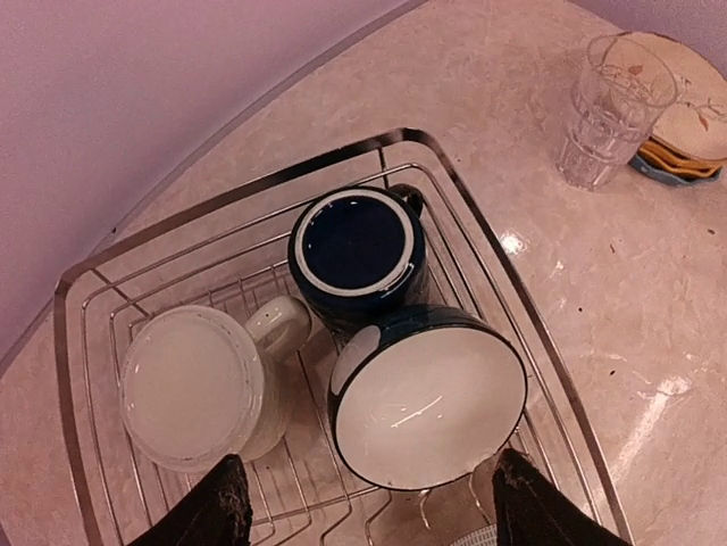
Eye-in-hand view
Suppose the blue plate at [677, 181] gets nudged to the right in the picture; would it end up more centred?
no

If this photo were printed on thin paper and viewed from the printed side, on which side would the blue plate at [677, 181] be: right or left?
right

